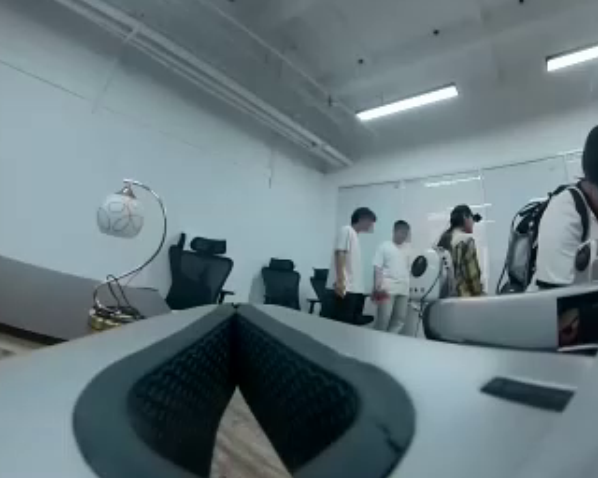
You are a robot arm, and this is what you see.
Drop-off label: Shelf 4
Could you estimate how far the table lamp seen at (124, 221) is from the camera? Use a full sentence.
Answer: The depth of the table lamp seen at (124, 221) is 0.60 metres.
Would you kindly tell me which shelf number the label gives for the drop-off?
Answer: Shelf 4
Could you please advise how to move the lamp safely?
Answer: Hold it upright by its base, gently.
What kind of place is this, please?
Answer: It looks like an indoor office or workroom with pale walls and ceiling lights.
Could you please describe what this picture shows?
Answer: A wide-angle view past dark gripper fingers shows a lamp with a round patterned shade on the left, black chairs by a pale wall, and several people standing on the right.
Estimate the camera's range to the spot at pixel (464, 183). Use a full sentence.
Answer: In camera coordinates, the spot at pixel (464, 183) has a depth of 3.47 metres.
